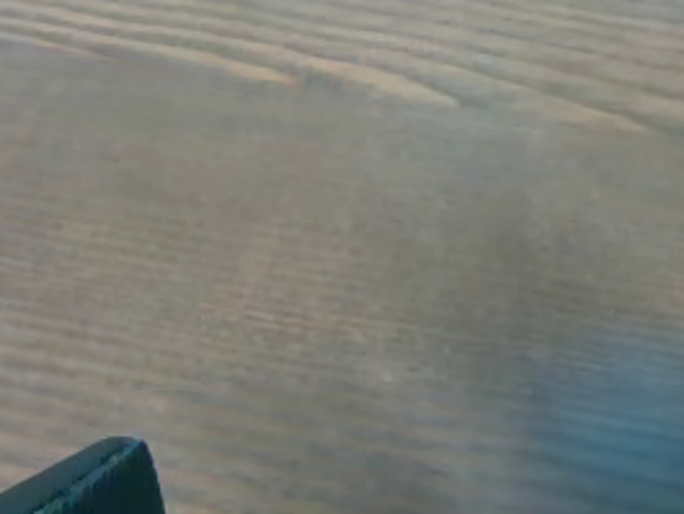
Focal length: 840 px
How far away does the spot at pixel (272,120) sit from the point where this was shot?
12.3 inches

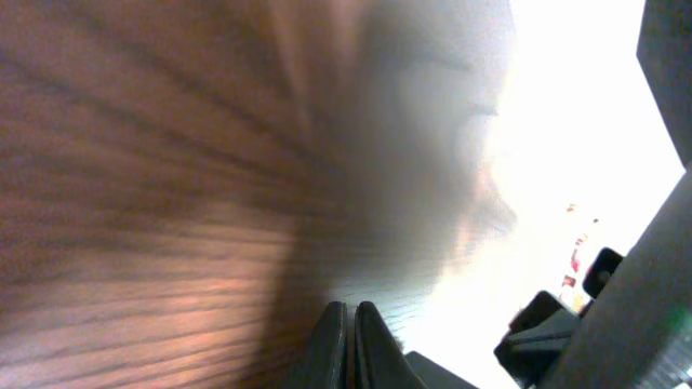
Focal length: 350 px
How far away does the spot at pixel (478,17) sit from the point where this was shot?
8.2 inches

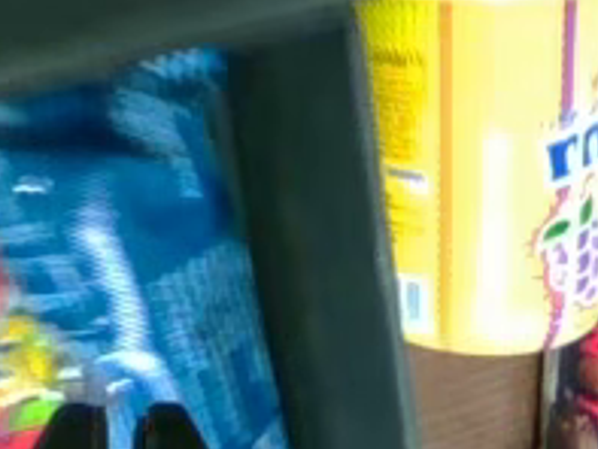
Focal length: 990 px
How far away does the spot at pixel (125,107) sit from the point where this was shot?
6.9 inches

